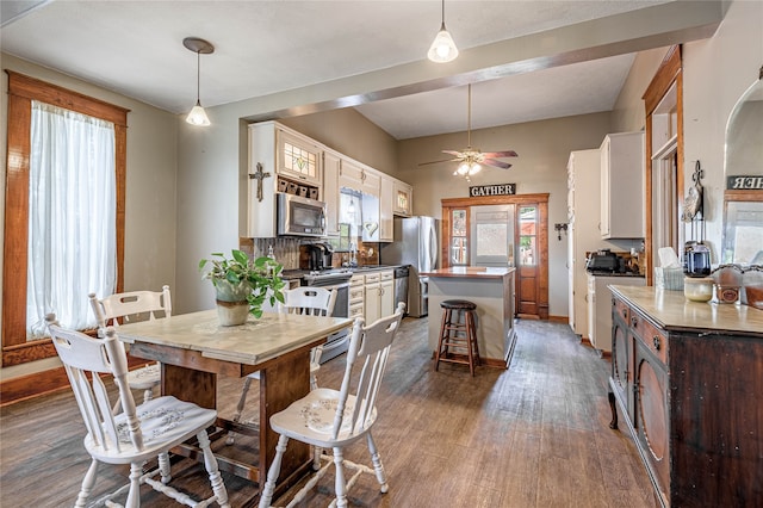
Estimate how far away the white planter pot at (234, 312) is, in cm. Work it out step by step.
Endpoints: (217, 312), (249, 312)
Actual size ~ 16.6 cm
Size in the image = 249 - 217 = 32 px
Focal length ~ 350 px
Distance = focal length * actual size / size in the image = 350 * 16.6 / 32 = 181.6 cm
